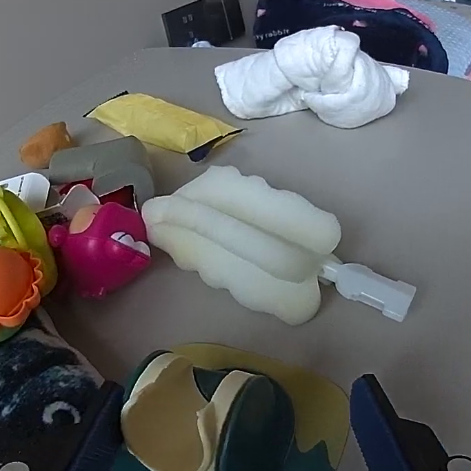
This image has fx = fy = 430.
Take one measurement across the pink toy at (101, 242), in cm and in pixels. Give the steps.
Physical size ≈ 3.9 cm
Edge pixels: (84, 207), (122, 286)
Size in the image = √((122 − 84)² + (286 − 207)²) = 88 px
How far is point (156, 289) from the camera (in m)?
0.20
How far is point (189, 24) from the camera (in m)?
0.55
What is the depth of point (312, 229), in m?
0.17
